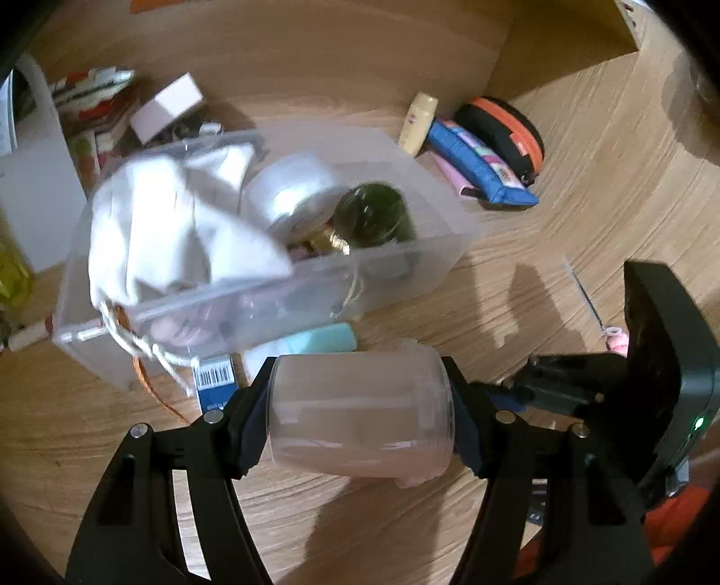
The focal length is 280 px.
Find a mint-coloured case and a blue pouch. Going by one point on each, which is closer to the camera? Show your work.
Mint-coloured case: pixel (322, 340), depth: about 17.7 cm
Blue pouch: pixel (482, 169), depth: about 29.9 cm
Compare the depths: 17.7 < 29.9
Answer: mint-coloured case
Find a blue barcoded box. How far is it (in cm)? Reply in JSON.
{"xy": [214, 385], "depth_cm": 14.3}
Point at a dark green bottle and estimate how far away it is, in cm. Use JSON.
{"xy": [376, 221], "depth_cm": 14.5}
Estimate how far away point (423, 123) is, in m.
0.329
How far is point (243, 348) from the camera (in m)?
0.166
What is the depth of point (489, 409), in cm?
7.8
